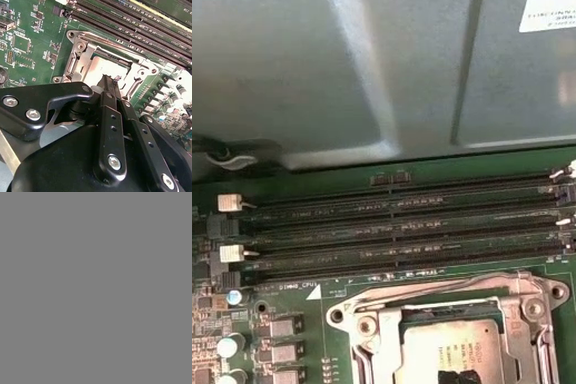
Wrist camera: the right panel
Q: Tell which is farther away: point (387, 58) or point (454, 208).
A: point (454, 208)
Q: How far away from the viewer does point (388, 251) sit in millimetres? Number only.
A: 188
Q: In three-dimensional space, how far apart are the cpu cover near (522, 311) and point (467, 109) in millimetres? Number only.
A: 88
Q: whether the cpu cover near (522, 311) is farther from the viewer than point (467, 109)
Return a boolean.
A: true
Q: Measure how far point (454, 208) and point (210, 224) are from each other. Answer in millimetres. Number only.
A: 104
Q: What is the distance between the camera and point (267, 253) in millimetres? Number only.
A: 191
